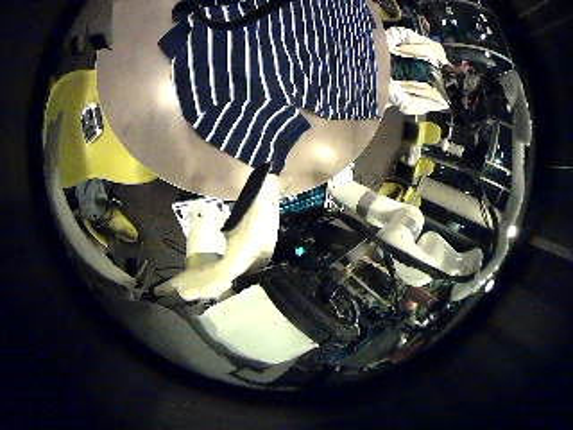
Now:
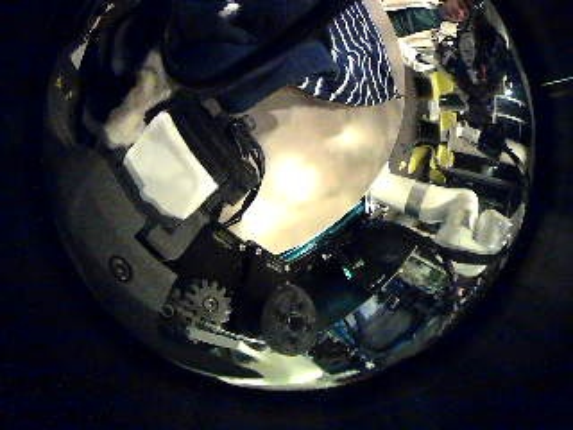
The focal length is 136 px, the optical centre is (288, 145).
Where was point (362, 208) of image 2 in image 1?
[322, 202]
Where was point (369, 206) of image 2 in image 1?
[328, 202]
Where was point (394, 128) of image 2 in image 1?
[362, 143]
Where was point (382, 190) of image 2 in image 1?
[341, 190]
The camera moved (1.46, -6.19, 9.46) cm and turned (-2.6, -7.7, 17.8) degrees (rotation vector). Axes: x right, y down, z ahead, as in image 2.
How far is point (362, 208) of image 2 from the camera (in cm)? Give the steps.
Same point in image 1: (322, 202)
Lens distortion: too large to triangulate
Estimated depth: about 36.1 cm
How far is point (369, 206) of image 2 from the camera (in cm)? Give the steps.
Same point in image 1: (328, 202)
Lens distortion: too large to triangulate
Estimated depth: about 36.3 cm
